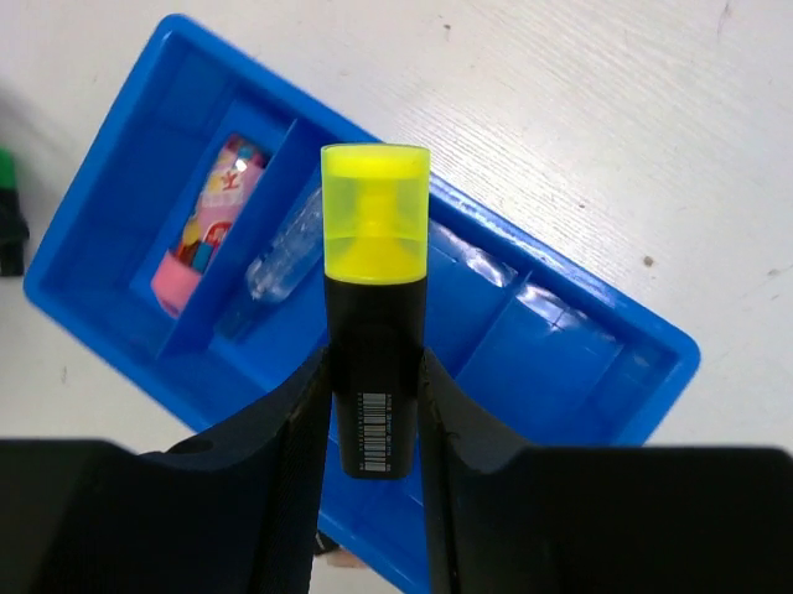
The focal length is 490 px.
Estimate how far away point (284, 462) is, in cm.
8.0
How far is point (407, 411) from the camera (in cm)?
14.2
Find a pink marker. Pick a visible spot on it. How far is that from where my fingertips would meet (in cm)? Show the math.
Where the fingertips would meet: pixel (376, 358), depth ~ 14.9 cm
Pink marker: pixel (238, 167), depth ~ 31.0 cm
Forward = object depth - fingertip depth = 31.0 - 14.9 = 16.1 cm
Right of the fingertips ~ -9.5 cm
Down from the fingertips ~ -10.4 cm
Total distance = sqrt(forward**2 + right**2 + down**2) = sqrt(16.1**2 + (-9.5)**2 + (-10.4)**2) = 21.4 cm
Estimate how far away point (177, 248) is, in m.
0.327
